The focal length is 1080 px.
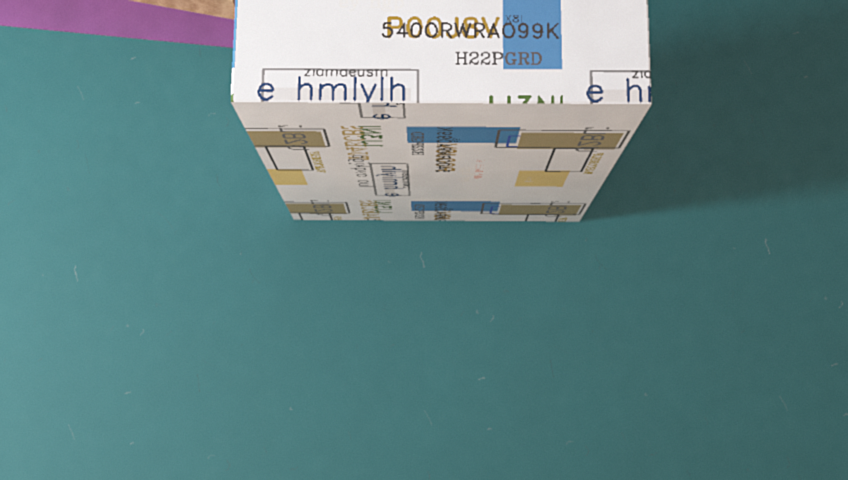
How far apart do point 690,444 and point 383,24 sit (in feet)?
1.065

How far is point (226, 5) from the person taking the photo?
66.6cm

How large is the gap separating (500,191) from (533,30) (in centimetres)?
14.9

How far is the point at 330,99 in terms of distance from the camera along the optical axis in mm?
447

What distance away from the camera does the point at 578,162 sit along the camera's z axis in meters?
0.532

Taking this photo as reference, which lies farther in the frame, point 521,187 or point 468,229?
point 468,229

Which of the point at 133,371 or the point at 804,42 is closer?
the point at 133,371

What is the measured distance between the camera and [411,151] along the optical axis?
20.31 inches

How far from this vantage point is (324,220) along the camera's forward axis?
660 millimetres

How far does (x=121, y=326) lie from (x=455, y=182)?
227 mm

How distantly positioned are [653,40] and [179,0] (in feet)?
0.976

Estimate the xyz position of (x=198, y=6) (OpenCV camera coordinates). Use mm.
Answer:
(-141, -146, 677)

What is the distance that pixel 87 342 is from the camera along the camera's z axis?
2.116 ft

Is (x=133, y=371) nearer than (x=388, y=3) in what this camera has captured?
No

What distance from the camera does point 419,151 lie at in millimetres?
516

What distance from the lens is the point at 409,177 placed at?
56.2 centimetres

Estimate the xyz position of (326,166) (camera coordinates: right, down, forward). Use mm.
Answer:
(-49, -37, 542)
